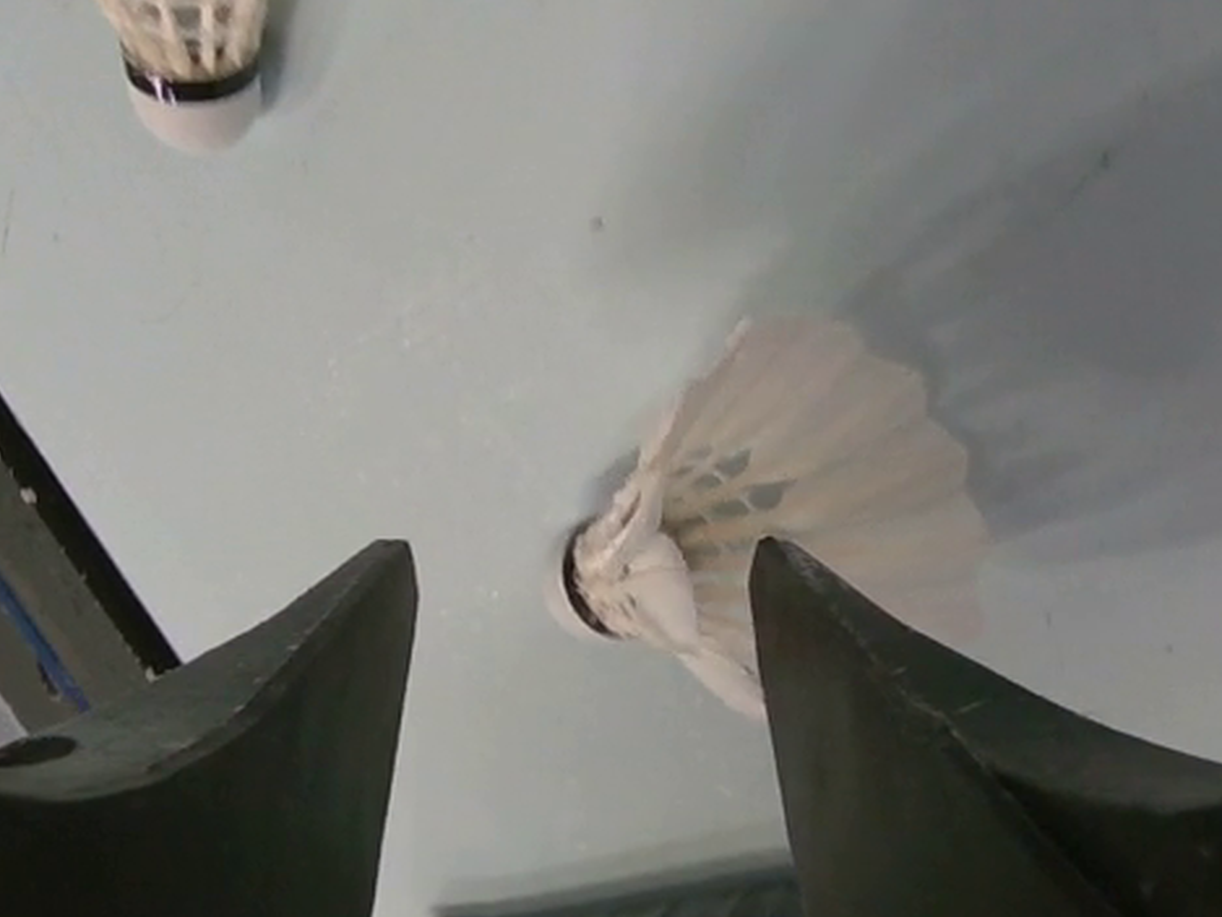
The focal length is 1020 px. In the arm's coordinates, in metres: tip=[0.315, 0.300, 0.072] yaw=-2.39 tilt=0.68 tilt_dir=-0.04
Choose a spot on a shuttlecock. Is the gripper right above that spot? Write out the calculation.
Shuttlecock: pixel (801, 493)
Where the gripper would land: (646, 498)
Offset right in the picture ≈ 0.022 m
Offset up in the picture ≈ 0.000 m
Picture right, in the arm's axes = (cos(yaw), sin(yaw)) = (cos(-2.39), sin(-2.39)) = (-0.731, -0.683)
Picture up, in the arm's axes = (-sin(yaw), cos(yaw)) = (0.683, -0.731)
Move = offset right * picture right + offset up * picture up = 0.022 * (-0.731, -0.683) + 0.000 * (0.683, -0.731) = (-0.016, -0.015) m
Target = tip + move = (0.315, 0.300) + (-0.016, -0.015) = (0.299, 0.285) m
Length of the move = sqrt((-0.016)^2 + (-0.015)^2) = 0.022 m
Lined up (within 0.02 m)? 0.022 >= 0.02, so no
